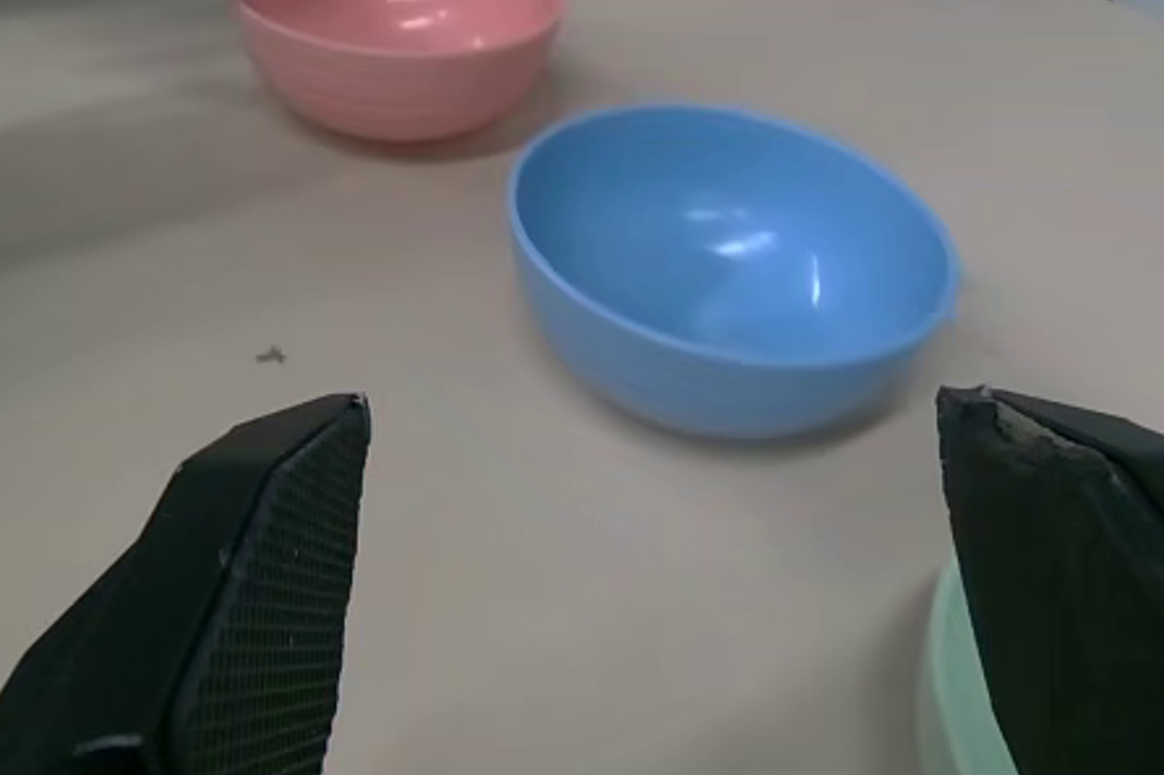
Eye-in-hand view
Q1. the round sky-blue plastic bowl how wide
[A] 1.7 inches
[B] 4.7 inches
[C] 1.0 inches
[D] 2.9 inches
A1. B

Q2. What's the range from the camera to the round sky-blue plastic bowl?
[A] 13.4 inches
[B] 23.2 inches
A2. A

